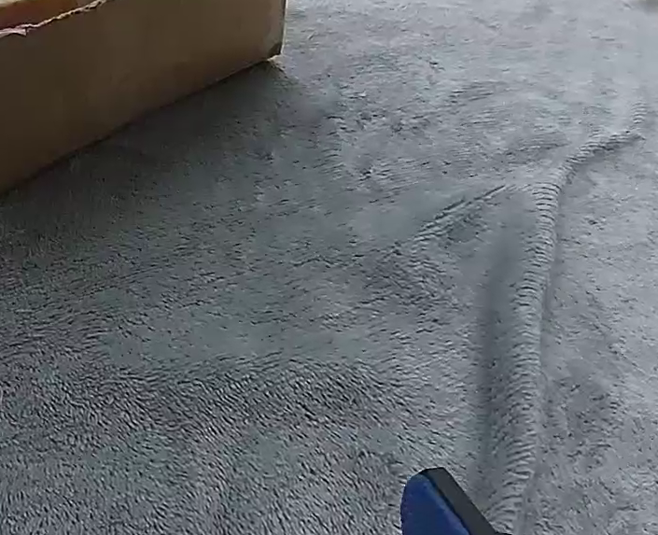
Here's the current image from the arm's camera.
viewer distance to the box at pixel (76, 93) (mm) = 176
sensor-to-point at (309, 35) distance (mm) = 288
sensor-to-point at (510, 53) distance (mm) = 325
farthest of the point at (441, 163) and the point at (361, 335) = point at (441, 163)
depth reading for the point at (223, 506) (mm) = 133
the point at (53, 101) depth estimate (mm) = 171
